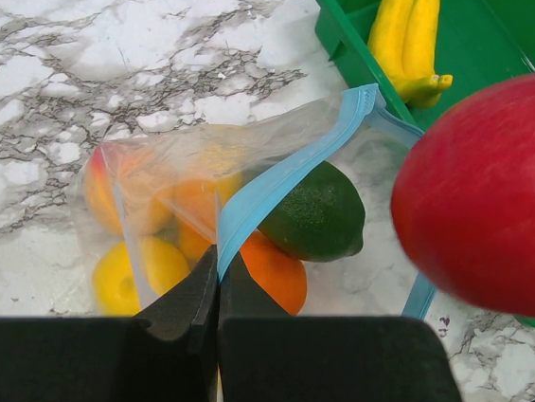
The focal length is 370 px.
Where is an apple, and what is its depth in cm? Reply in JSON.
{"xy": [474, 202], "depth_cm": 10.1}
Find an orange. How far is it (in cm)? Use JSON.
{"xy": [271, 268], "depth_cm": 24.0}
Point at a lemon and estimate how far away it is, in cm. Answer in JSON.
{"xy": [129, 272], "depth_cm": 29.3}
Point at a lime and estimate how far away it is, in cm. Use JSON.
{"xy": [314, 213], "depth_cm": 22.2}
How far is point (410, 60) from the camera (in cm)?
38.0
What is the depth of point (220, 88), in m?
0.386
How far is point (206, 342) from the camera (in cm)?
4.0
